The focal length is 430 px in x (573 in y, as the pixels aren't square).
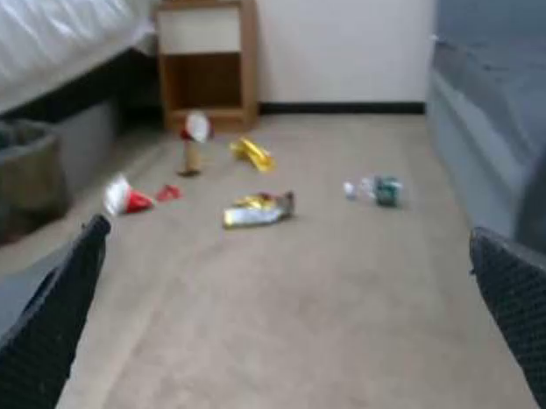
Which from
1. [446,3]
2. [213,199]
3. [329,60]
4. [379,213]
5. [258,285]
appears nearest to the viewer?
[258,285]

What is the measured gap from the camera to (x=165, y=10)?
1.770 metres

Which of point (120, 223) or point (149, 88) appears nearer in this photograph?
point (120, 223)

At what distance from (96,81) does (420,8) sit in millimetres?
1357

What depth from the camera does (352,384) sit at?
654 millimetres

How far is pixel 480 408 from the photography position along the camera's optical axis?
0.599 metres

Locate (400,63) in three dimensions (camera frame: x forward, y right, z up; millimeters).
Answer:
(1987, 573, 477)

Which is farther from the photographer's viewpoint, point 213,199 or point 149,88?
point 149,88

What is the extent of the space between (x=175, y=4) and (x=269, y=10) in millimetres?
457

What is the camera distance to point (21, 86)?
111.2 centimetres

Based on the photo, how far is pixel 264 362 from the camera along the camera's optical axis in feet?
2.311

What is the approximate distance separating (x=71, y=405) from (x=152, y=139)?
51.39 inches

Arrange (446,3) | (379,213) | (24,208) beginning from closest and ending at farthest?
(24,208) → (379,213) → (446,3)

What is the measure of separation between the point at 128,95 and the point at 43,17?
0.827 m

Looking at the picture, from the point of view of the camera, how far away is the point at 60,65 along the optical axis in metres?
1.258

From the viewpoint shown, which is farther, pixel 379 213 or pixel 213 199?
pixel 213 199

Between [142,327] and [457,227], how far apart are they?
0.782 metres

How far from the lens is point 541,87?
797 mm

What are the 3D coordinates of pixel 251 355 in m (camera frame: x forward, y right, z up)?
(0.722, -0.039, -0.195)

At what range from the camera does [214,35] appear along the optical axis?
1772 millimetres

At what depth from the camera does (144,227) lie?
1153mm

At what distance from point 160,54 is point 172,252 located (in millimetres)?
1010

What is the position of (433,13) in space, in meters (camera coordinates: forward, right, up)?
(1.885, 0.683, 0.610)
